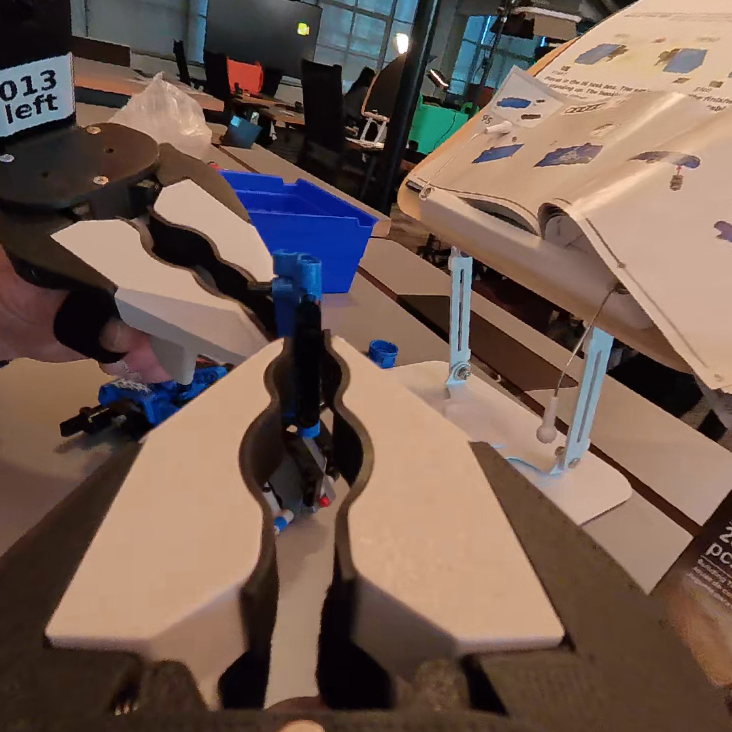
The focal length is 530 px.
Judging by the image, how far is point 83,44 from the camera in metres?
3.778

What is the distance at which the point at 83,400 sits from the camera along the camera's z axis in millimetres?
375

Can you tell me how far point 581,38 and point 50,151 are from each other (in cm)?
46.7

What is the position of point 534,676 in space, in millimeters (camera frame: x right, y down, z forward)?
(18, 35, 61)

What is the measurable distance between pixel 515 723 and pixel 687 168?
312 millimetres

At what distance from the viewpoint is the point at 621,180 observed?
29.9 centimetres

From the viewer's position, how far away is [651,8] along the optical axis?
19.42 inches

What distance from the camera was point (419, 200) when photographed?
17.28 inches

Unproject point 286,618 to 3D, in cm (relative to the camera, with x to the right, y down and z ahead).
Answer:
(-4.4, 13.2, 26.5)

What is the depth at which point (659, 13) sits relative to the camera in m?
0.479

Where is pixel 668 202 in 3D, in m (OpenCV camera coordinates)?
(0.145, -0.079, 0.285)

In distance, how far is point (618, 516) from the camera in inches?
16.66

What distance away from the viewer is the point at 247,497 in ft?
0.262

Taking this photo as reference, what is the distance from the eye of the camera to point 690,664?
0.212 ft
